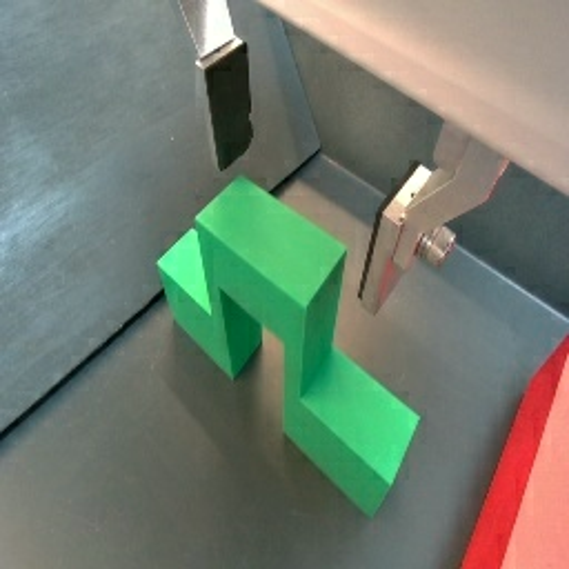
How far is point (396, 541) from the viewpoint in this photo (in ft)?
0.585

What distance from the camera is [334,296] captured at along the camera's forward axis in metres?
0.152

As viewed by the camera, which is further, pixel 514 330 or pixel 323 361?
pixel 514 330

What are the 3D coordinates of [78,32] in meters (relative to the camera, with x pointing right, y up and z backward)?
(-0.139, 0.132, -0.239)

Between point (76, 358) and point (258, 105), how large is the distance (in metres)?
0.209

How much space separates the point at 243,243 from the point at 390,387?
0.428 feet

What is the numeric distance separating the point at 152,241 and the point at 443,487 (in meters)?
0.221

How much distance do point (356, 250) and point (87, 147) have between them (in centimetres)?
20.5

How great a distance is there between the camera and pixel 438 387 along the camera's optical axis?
221 mm

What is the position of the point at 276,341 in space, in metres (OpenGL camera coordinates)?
(-0.001, -0.029, -0.238)

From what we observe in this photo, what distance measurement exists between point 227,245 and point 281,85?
21.6 cm

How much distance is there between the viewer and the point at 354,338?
23.9 cm

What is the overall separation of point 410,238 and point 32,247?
0.222m

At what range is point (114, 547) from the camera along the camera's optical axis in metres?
0.177

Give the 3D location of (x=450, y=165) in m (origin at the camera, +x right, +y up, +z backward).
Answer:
(0.047, 0.024, -0.095)

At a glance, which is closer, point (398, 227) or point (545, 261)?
point (398, 227)

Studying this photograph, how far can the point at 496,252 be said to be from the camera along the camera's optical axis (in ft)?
0.866

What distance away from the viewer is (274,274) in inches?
5.40

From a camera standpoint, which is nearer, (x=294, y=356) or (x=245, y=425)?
(x=294, y=356)

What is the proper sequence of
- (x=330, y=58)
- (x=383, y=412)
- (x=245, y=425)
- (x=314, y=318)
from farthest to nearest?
(x=330, y=58)
(x=245, y=425)
(x=383, y=412)
(x=314, y=318)

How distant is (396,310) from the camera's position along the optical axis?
0.251 metres

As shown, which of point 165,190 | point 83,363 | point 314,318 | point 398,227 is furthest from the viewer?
point 165,190

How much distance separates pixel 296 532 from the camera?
0.181m
